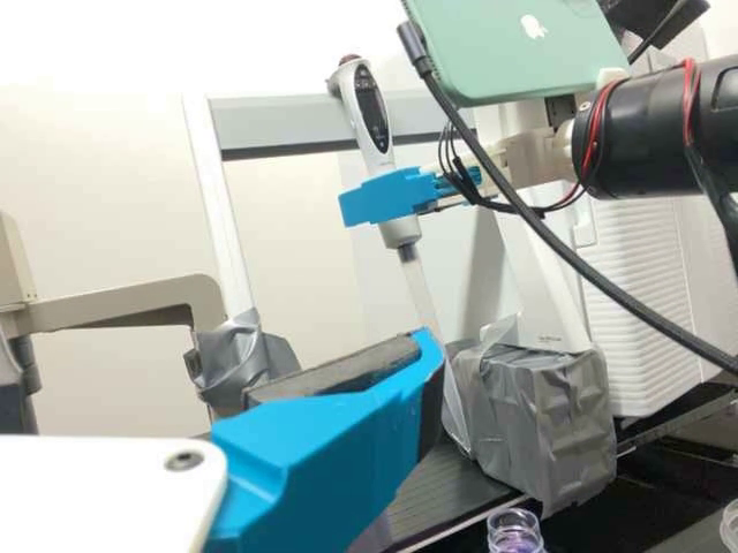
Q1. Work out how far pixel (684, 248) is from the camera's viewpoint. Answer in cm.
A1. 53.5

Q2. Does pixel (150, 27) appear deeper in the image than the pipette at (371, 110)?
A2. Yep.

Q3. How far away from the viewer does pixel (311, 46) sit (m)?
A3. 0.742

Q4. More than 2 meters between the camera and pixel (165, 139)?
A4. Nope.

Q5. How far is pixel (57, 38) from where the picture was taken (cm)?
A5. 62.1

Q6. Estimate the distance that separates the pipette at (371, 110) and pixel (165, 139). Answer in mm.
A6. 362

